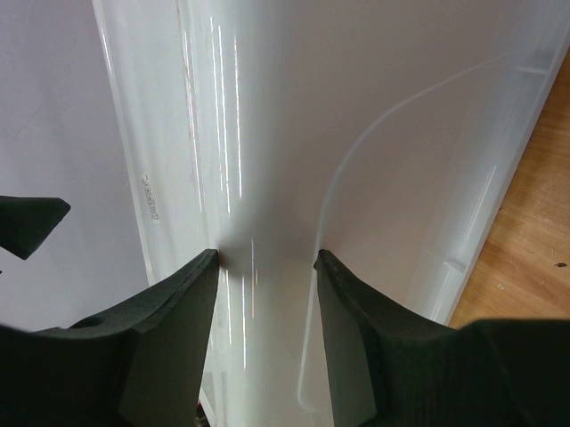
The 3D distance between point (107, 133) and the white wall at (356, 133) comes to 0.588m.
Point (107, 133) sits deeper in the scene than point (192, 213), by 0.438m.
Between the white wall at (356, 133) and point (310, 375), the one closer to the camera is the white wall at (356, 133).
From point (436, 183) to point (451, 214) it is 0.034m.
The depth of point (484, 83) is 0.153m.
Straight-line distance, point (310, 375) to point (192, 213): 0.109m.
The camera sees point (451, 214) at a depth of 0.189m.
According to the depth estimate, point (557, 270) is 0.170m from the camera.
